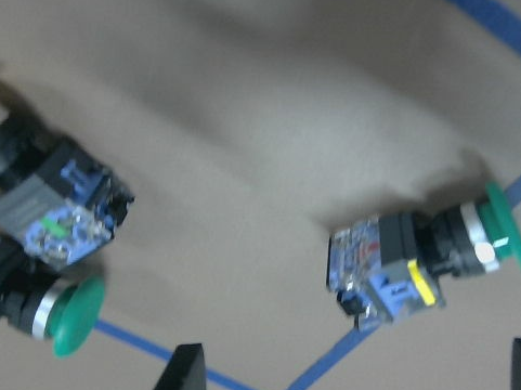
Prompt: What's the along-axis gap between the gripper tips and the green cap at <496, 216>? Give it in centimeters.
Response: 3.6 centimeters

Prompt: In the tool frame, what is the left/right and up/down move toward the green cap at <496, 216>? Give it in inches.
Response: right 2.2 inches, then up 1.4 inches

